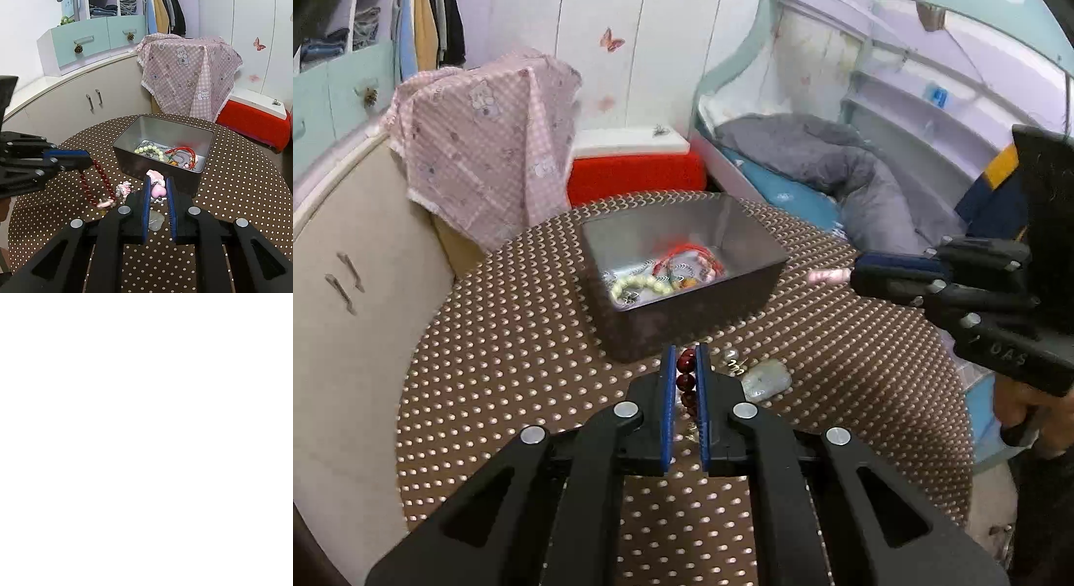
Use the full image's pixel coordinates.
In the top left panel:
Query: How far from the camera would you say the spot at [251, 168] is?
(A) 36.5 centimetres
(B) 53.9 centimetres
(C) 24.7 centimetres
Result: C
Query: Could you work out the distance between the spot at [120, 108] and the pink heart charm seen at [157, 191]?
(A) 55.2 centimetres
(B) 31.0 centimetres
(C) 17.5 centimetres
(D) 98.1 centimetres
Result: D
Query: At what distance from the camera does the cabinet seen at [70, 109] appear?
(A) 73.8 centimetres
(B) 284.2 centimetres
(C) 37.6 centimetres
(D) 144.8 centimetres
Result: A
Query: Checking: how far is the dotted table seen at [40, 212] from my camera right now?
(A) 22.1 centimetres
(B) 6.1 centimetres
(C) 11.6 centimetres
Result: A
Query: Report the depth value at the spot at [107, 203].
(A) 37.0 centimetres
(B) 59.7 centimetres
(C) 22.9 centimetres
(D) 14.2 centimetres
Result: C
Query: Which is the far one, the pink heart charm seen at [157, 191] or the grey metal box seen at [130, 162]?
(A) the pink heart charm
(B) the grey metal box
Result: B
